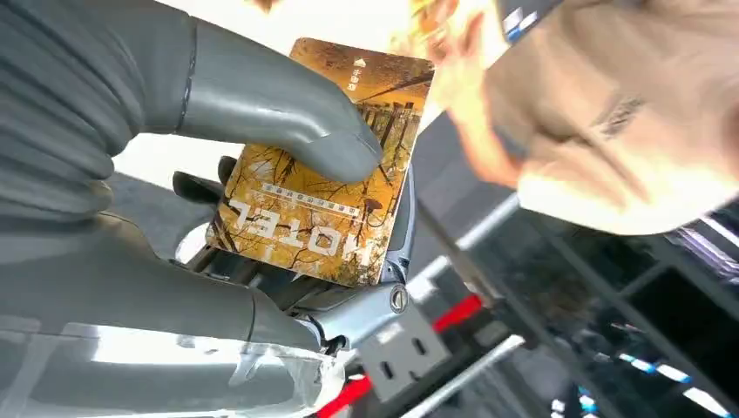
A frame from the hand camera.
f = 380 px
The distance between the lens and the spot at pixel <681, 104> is 65 centimeters.
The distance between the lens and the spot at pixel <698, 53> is 64 centimeters.
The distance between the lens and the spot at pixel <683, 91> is 65 centimeters.
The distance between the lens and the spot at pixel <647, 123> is 68 centimeters.
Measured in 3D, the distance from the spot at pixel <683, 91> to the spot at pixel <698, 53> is 7 centimeters.
